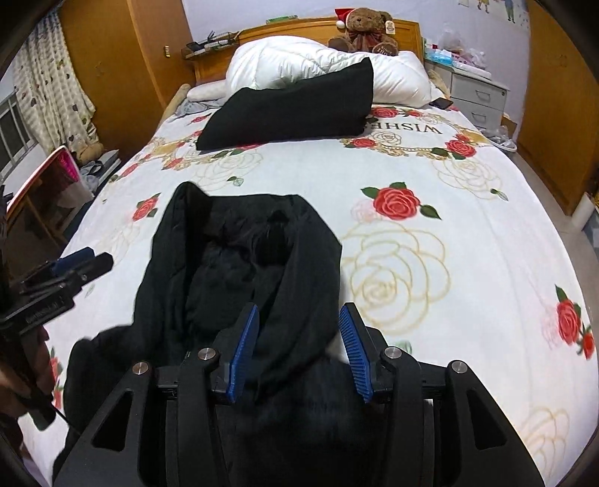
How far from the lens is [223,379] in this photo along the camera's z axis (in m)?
0.064

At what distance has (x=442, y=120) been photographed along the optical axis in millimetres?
589

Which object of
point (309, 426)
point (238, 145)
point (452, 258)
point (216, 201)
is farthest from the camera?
point (238, 145)

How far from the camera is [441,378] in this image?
62 millimetres

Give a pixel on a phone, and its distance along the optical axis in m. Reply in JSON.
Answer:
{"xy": [441, 103], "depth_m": 0.689}

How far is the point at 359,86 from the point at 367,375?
25.77 inches

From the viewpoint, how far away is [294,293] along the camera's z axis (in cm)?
18.7

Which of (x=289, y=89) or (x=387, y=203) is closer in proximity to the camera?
(x=387, y=203)

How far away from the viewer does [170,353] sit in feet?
0.691

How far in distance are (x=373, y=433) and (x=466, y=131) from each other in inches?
33.01

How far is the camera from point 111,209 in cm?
55.3

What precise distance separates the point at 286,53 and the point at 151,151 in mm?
697

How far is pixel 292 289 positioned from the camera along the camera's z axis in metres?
0.188

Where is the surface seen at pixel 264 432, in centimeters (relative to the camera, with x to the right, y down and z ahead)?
(-2.9, 15.5, 15.1)

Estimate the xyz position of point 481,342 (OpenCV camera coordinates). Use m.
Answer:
(0.225, 0.111, 0.199)

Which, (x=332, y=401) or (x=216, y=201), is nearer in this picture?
(x=332, y=401)

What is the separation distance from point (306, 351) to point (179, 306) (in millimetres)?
163

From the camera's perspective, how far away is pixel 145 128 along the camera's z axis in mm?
1014
